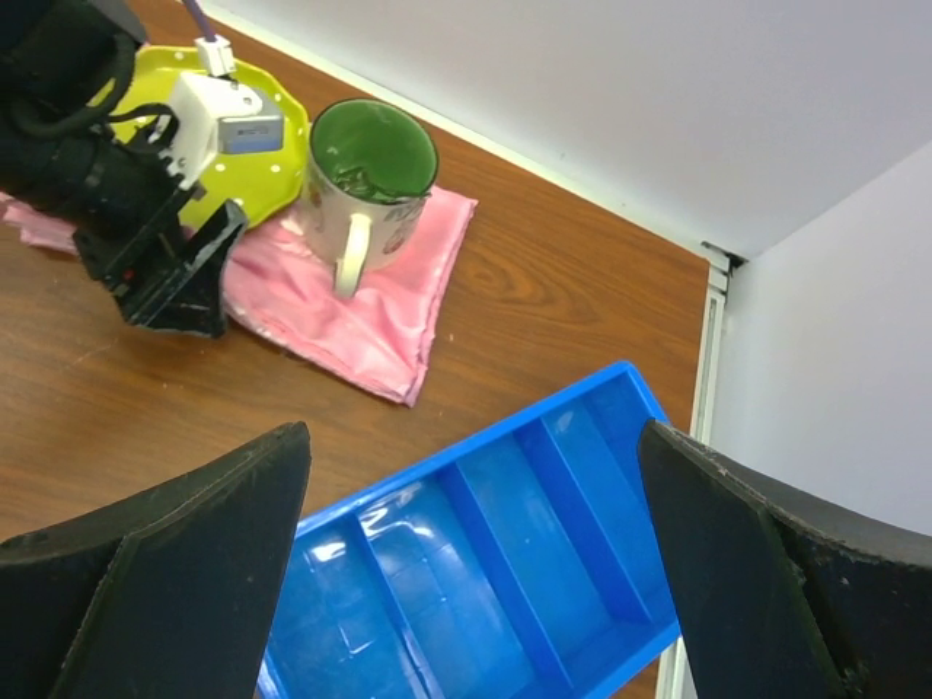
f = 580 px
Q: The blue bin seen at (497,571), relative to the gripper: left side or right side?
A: Right, that's it.
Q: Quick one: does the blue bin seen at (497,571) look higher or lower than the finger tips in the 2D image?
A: The blue bin seen at (497,571) is lower in the 2D image.
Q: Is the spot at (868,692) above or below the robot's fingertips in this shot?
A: The spot at (868,692) appears below the robot's fingertips in the shot.
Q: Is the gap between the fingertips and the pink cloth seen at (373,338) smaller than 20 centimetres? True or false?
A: False.
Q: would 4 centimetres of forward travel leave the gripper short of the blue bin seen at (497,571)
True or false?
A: True.
